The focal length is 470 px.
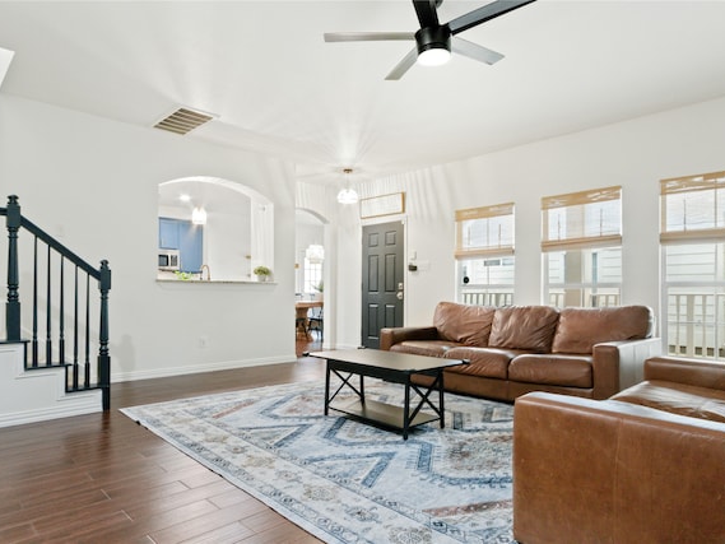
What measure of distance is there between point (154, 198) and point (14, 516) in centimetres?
391

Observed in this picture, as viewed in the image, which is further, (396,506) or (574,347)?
(574,347)

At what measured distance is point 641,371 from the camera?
3.90m

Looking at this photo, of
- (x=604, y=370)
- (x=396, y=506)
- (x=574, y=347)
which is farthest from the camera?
(x=574, y=347)

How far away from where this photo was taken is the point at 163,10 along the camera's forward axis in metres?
3.02

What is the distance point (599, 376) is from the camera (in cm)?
353

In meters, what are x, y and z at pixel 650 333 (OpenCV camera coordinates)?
(2.54, 0.54, 4.08)

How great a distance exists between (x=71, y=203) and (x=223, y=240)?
6.14 m

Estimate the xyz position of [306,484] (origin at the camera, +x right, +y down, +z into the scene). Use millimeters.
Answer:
(-281, 1073, 2384)

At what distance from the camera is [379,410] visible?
139 inches

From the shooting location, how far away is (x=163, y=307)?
17.8 feet

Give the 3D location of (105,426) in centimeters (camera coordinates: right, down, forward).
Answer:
(-185, 111, 346)

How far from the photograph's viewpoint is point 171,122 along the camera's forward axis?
5073mm

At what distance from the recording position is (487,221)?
5.96m

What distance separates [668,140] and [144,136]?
5.45m

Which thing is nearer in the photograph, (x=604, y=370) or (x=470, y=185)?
(x=604, y=370)

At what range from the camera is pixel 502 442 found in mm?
2999

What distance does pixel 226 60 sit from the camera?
11.9ft

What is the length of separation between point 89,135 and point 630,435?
17.8ft

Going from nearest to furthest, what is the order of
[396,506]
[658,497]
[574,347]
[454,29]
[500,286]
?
[658,497] → [396,506] → [454,29] → [574,347] → [500,286]

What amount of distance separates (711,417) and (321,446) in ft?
6.81

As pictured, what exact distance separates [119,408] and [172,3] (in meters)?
3.07

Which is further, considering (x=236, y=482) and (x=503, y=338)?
(x=503, y=338)
